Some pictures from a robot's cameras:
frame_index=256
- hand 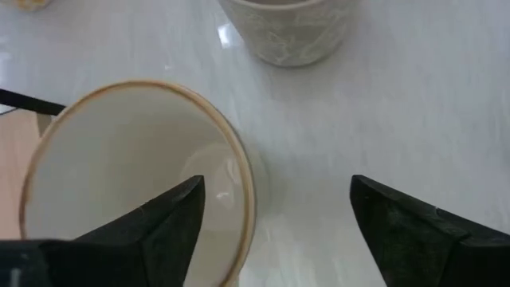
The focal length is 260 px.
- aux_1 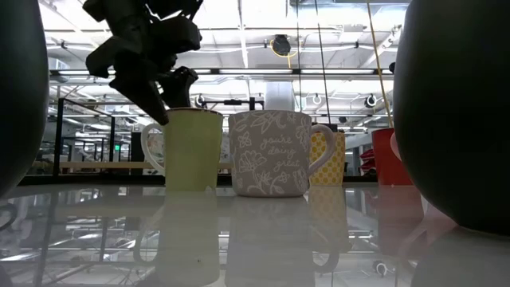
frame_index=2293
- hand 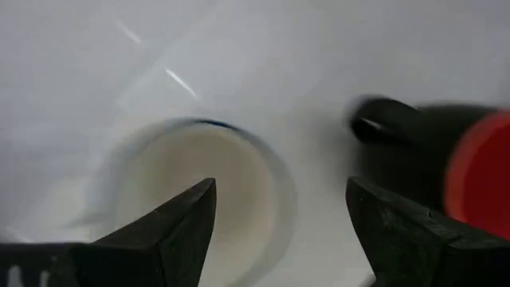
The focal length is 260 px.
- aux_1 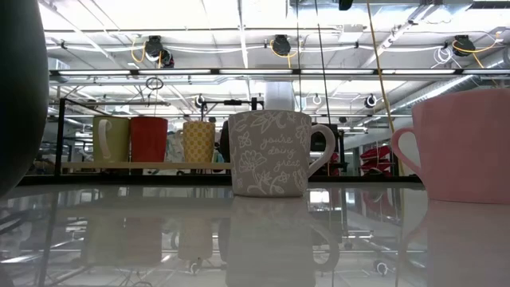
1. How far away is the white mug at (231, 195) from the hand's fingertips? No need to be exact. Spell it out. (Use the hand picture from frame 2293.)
twelve centimetres
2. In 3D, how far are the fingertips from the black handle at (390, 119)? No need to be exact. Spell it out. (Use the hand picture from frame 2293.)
nine centimetres
